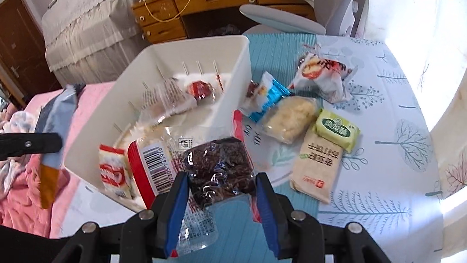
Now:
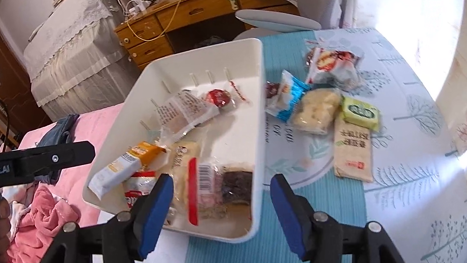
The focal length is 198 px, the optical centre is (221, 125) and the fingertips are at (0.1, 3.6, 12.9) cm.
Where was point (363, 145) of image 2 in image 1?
[330, 163]
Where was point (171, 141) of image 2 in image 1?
[148, 125]
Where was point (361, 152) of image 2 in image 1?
[324, 170]
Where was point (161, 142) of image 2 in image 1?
[140, 124]
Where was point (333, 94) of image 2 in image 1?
[310, 104]
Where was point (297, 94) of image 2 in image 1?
[273, 98]
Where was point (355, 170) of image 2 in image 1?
[312, 188]
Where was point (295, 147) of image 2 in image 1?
[260, 151]
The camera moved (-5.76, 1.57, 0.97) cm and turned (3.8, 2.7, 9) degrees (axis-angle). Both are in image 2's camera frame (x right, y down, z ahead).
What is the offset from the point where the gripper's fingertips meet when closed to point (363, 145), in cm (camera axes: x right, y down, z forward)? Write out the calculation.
Match in image 1: (330, 163)
Lens distortion: too large to triangulate
Depth by eye ≈ 21.9 cm
Right of the camera ≈ 19.4 cm
Down from the camera ≈ 2.7 cm
From the fingertips = (right, down, depth) − fingertips = (19.4, 2.7, 21.9) − (0.1, 3.6, 12.9) = (19.3, -0.9, 9.0) cm
If I closed now, would that point be between the fingertips? no
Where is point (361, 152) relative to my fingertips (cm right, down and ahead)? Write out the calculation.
Match in image 1: (324, 170)
Lens distortion: too large to triangulate
Depth by eye ≈ 21.5 cm
Right of the camera ≈ 18.6 cm
Down from the camera ≈ 3.6 cm
From the fingertips = (right, down, depth) − fingertips = (18.6, 3.6, 21.5) − (0.1, 3.6, 12.9) = (18.5, 0.0, 8.6) cm
If I closed now, would that point be between the fingertips? no
